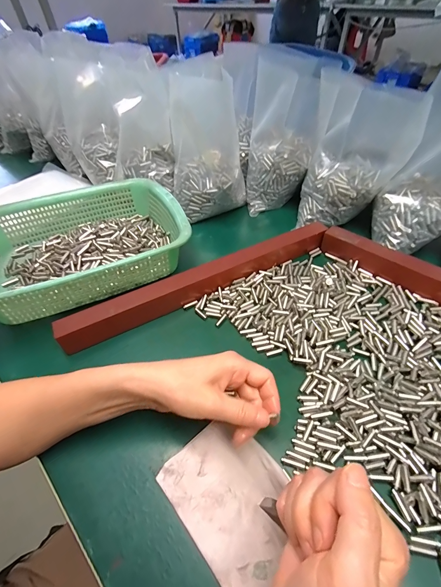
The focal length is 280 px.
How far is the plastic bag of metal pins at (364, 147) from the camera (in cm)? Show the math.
Edge pixels: (357, 75), (331, 225)
Physical size ≈ 23.4 cm
Size in the image = √((357 - 331)² + (225 - 75)²) = 152 px
Distance = focal length × physical size / size in the image = 280 × 23.4 / 152 = 43.1 cm
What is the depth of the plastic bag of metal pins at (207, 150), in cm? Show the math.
Edge pixels: (191, 59), (212, 217)
Physical size ≈ 26.7 cm
Size in the image = √((212 - 191)² + (217 - 59)²) = 159 px
Distance = focal length × physical size / size in the image = 280 × 26.7 / 159 = 47.0 cm
